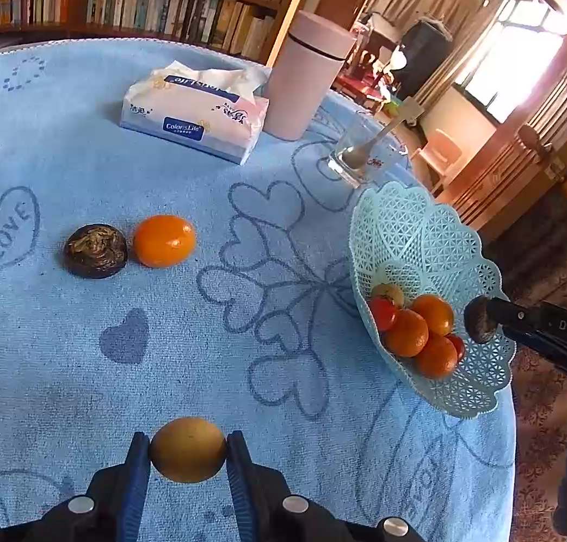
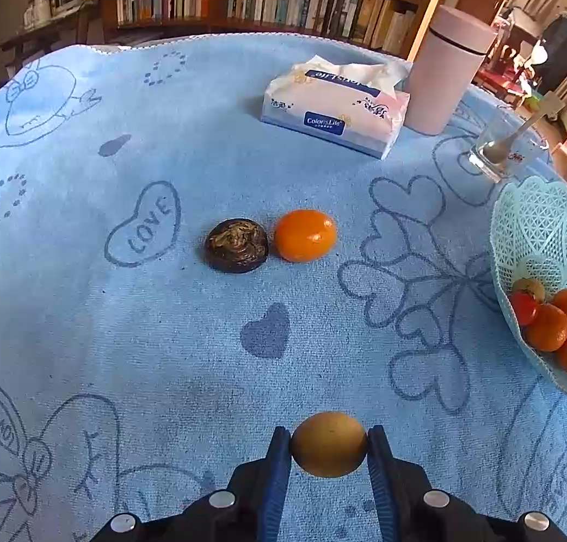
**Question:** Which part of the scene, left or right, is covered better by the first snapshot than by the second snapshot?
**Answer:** right

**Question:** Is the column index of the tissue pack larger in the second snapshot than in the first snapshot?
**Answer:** yes

